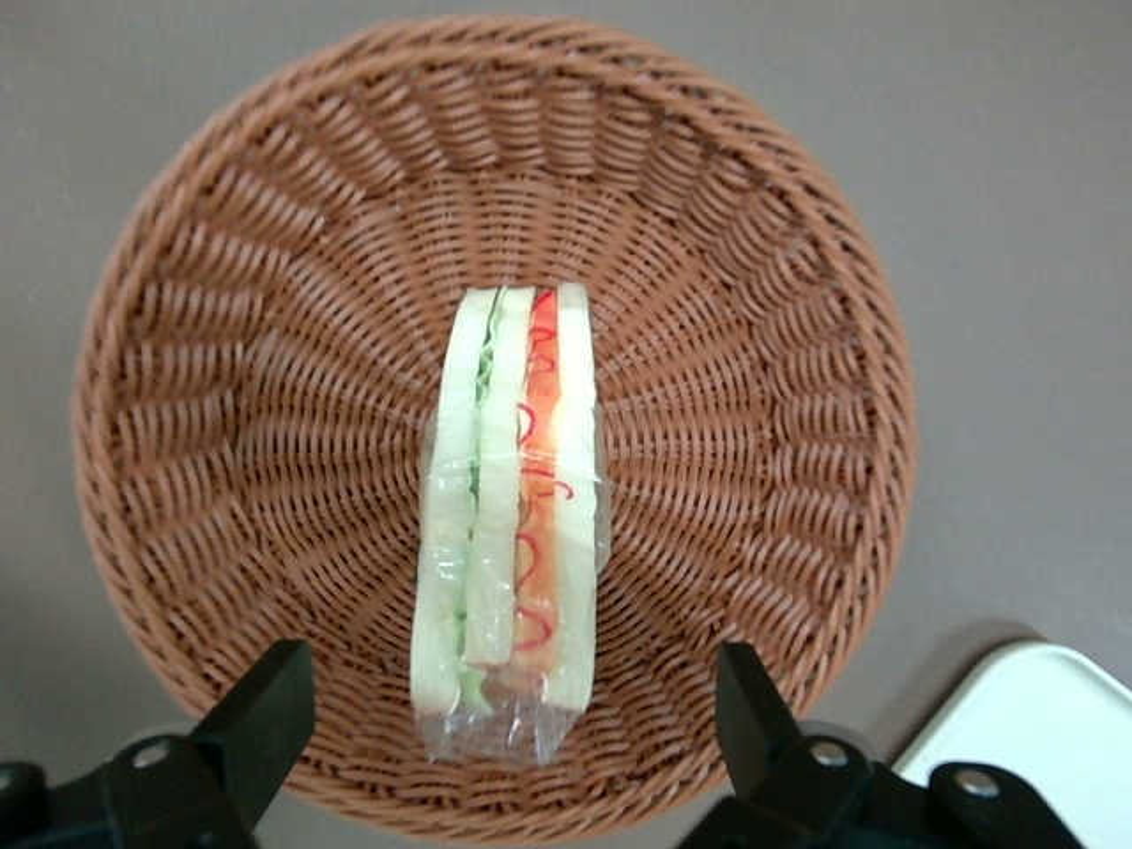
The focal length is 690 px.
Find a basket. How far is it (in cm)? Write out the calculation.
Position in the image: (195, 319)
Opposite edges: (164, 175), (831, 680)
Size in the image = √((831 - 164)² + (680 - 175)²) = 837 px
True size ≈ 28.9 cm
Distance = focal length · true size / size in the image = 690 · 28.9 / 837 = 23.8 cm
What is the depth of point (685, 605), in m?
0.291
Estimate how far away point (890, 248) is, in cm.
28.9
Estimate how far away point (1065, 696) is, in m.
0.311
